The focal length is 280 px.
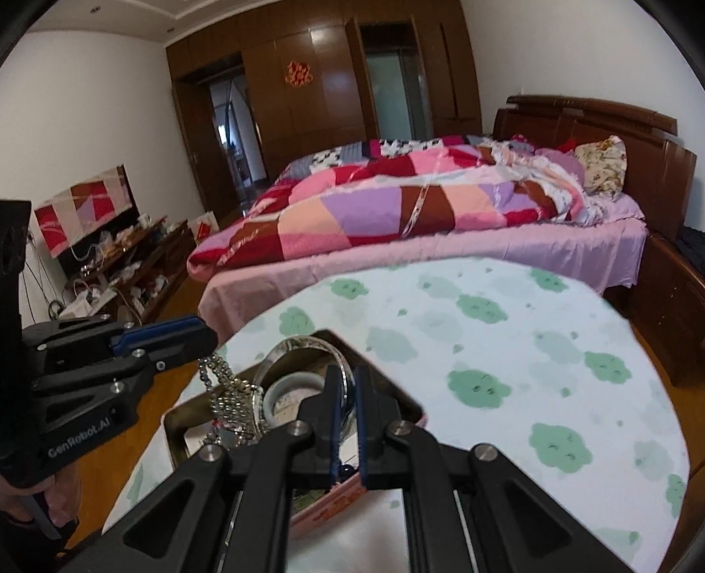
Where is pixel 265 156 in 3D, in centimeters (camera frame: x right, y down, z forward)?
(-101.7, -154.7, 294.9)

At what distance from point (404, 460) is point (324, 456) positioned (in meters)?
0.023

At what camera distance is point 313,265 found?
83.3cm

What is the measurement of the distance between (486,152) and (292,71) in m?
2.463

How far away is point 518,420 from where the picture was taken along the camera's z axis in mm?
202

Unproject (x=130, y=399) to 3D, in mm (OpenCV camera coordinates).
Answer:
(-90, 44, 79)

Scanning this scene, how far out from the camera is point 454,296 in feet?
1.181

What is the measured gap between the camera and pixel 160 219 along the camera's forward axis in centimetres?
175.1

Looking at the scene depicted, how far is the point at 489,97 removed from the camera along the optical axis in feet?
7.778

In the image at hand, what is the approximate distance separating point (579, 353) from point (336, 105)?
10.656 ft

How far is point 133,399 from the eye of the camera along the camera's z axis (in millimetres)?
81

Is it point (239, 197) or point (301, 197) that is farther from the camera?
point (239, 197)

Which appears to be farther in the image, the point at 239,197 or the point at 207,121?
the point at 239,197

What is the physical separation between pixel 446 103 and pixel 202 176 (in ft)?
9.982

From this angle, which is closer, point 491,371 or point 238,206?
point 491,371

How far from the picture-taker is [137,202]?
186.6 cm

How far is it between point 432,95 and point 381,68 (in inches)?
41.83

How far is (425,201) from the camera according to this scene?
86.1cm

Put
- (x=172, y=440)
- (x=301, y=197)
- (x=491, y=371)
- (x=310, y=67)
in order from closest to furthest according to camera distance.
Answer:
(x=172, y=440) < (x=491, y=371) < (x=301, y=197) < (x=310, y=67)

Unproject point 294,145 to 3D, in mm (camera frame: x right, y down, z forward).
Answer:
(-656, -1632, 2897)

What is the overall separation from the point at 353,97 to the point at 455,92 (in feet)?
3.918

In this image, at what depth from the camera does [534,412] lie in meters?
0.203

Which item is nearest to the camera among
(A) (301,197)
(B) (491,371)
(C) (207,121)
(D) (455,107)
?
(B) (491,371)
